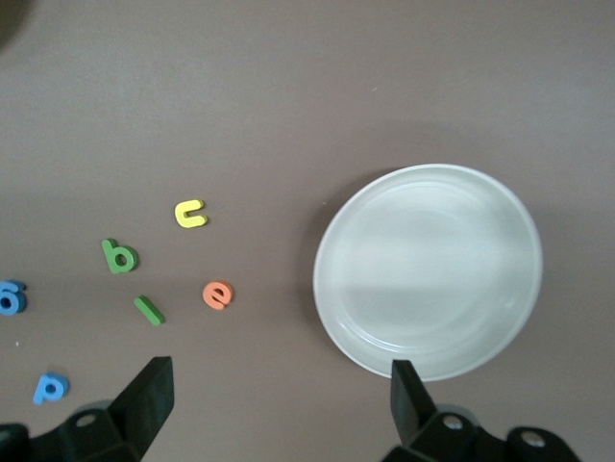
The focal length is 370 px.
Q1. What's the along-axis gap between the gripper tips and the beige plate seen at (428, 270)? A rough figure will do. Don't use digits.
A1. Eighteen centimetres.

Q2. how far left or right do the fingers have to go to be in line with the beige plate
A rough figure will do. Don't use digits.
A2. Right: twelve centimetres.

